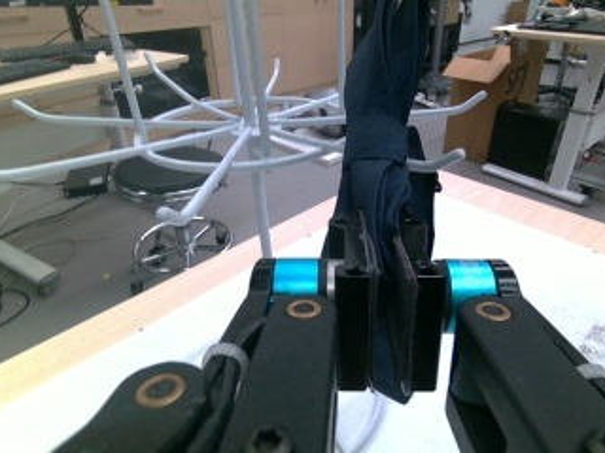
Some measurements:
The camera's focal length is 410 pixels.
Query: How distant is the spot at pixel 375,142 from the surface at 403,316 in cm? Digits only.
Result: 5.2
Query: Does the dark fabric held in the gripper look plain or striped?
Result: Plain
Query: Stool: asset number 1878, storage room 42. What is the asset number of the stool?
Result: 1878
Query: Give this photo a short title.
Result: Robot Gripper Beside a Rack
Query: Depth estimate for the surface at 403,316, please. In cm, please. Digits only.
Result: 8.4
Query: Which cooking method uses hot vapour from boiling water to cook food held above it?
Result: Steaming
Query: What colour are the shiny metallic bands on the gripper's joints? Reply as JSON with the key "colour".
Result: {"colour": "blue"}
